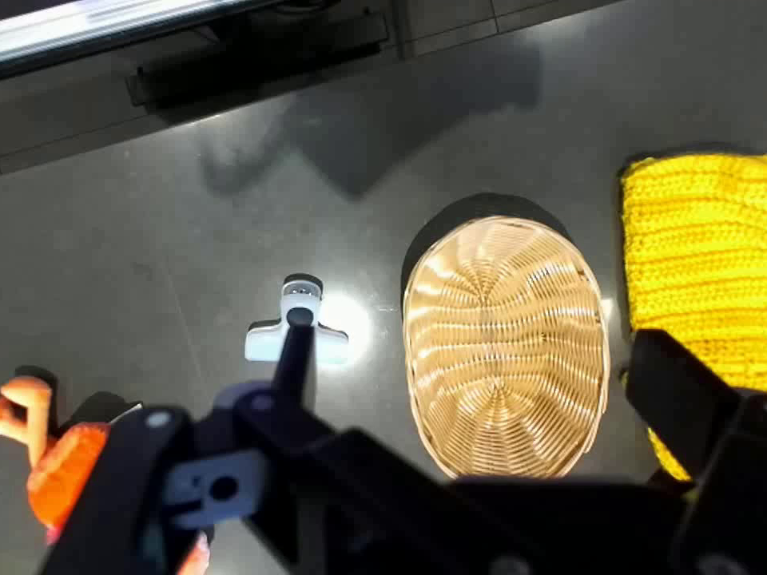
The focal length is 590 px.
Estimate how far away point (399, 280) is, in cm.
50.6
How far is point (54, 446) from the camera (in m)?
0.510
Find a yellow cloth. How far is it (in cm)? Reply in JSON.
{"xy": [730, 242], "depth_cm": 48.7}
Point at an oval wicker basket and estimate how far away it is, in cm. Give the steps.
Location: (503, 322)
Edge pixels: (406, 350), (607, 343)
Span in the image = sqrt((607 - 406)^2 + (350 - 343)^2) = 201 px
True span ≈ 15.8 cm
Depth = focal length * true span / span in the image = 590 * 15.8 / 201 = 46.4 cm
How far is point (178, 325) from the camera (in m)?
0.506
